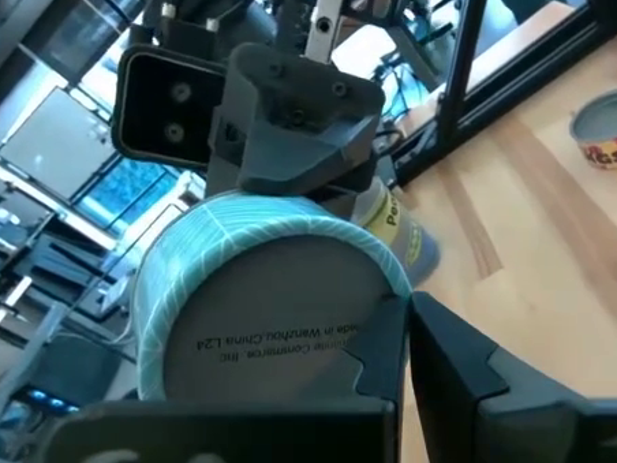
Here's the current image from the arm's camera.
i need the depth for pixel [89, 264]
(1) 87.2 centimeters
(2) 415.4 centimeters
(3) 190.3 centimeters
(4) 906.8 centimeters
2
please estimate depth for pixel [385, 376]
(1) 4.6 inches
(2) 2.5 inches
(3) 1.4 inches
2
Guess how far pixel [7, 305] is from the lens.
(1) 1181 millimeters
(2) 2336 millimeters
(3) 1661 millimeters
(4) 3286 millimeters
4
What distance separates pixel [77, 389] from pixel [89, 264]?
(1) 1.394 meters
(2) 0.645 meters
1
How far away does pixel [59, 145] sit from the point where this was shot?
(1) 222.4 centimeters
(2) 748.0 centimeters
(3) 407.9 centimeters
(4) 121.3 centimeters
3
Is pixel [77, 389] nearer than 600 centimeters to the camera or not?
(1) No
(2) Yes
2
